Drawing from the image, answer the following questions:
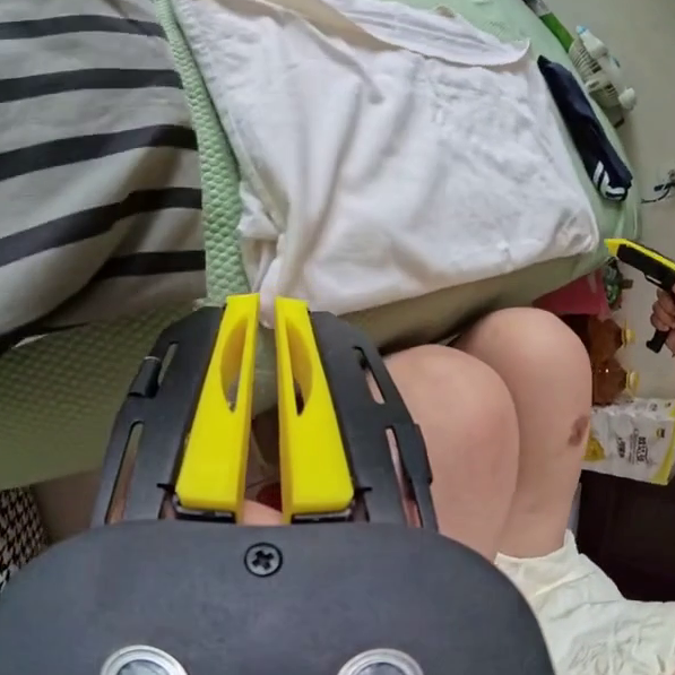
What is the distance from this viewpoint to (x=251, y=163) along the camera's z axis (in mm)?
200

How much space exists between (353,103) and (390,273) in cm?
15.8

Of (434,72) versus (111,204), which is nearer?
(111,204)

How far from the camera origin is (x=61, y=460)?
6.75 inches

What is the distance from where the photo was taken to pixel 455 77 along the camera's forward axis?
304mm

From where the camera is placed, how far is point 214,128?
0.190 metres

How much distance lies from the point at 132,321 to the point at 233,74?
21.1cm

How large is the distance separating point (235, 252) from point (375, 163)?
142mm

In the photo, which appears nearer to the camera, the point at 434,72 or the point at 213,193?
the point at 213,193

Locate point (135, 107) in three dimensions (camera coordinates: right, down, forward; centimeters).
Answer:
(-9.2, -11.1, 10.5)

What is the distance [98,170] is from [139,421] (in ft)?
0.360

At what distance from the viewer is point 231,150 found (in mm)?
196

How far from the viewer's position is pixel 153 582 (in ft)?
0.128

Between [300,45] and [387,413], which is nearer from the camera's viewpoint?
[387,413]

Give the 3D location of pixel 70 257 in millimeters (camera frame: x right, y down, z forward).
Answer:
(-103, -31, 92)

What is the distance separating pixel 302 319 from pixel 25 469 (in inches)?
10.03

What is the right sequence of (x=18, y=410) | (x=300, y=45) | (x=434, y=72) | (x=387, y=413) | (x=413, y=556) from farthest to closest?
1. (x=434, y=72)
2. (x=300, y=45)
3. (x=18, y=410)
4. (x=387, y=413)
5. (x=413, y=556)

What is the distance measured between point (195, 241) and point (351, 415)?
0.133m

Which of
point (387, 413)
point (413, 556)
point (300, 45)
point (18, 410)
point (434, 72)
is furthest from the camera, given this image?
point (434, 72)

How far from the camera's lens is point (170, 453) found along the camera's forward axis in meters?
0.064

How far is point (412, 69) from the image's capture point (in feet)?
0.907

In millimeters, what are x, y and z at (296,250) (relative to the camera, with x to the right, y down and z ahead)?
(-27, -61, 216)

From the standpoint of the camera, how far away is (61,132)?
7.9 cm
